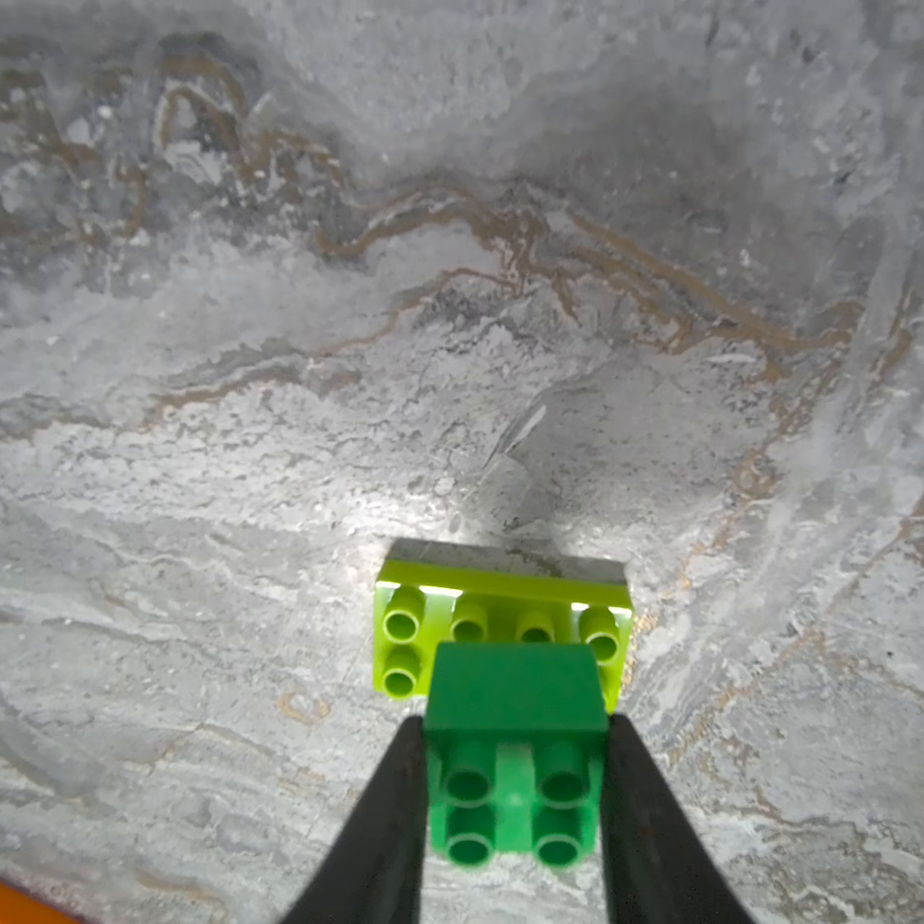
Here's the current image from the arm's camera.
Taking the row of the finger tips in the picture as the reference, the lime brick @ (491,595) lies above it.
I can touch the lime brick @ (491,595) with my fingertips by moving 1 cm to the left, 0 cm up and 3 cm forward.
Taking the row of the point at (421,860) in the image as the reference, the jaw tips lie above it.
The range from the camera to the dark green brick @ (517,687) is 9 cm.
